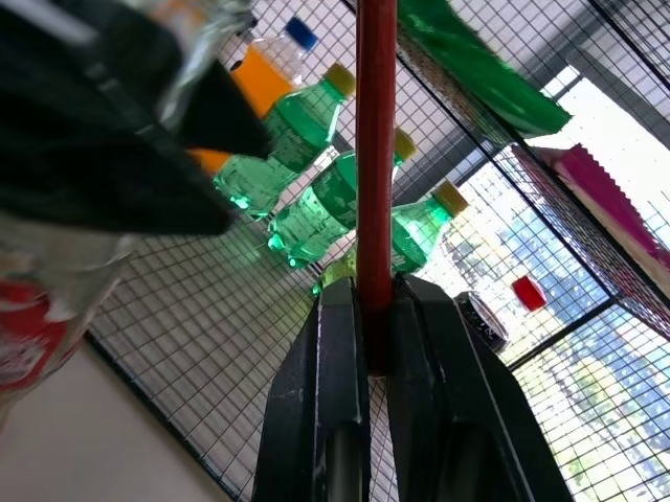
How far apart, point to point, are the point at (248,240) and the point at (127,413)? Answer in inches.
8.7
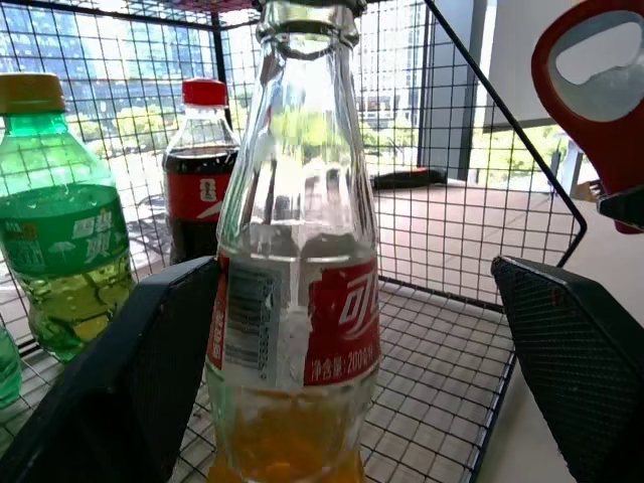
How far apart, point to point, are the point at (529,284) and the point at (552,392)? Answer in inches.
0.9
